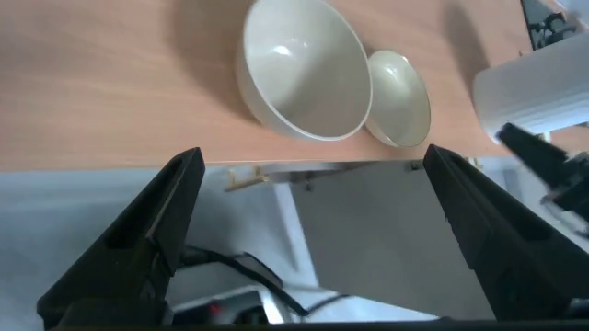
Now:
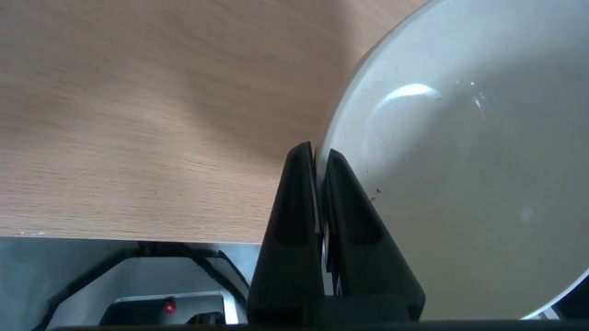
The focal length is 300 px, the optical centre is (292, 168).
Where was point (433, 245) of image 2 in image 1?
[352, 120]
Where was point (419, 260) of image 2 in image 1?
[344, 129]
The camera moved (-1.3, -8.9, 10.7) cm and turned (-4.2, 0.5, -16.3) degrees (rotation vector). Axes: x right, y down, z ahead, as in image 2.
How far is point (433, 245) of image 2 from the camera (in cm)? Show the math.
In image 1: (352, 120)
Lens distortion: small
Without the rotation = (352, 120) rotated by (4.2, -0.5, 16.3) degrees = (364, 116)
Disparity in y = 116 - 245 = -129 px
Pixels from centre = 116 - 168 = -52 px
Depth = (focal length × move down - pixels from centre × move ahead) / disparity = (300 × (-8.9) - (-52) × 10.7) / (-129) = (-2670 - (-556.4)) / (-129) = -2113.6 / (-129) = 16.4 cm
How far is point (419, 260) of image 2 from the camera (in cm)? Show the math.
In image 1: (344, 129)
Lens distortion: small
Without the rotation = (344, 129) rotated by (4.2, -0.5, 16.3) degrees = (354, 123)
Disparity in y = 123 - 260 = -137 px
Pixels from centre = 123 - 168 = -45 px
Depth = (focal length × move down - pixels from centre × move ahead) / disparity = (300 × (-8.9) - (-45) × 10.7) / (-137) = (-2670 - (-481.5)) / (-137) = -2188.5 / (-137) = 16.0 cm
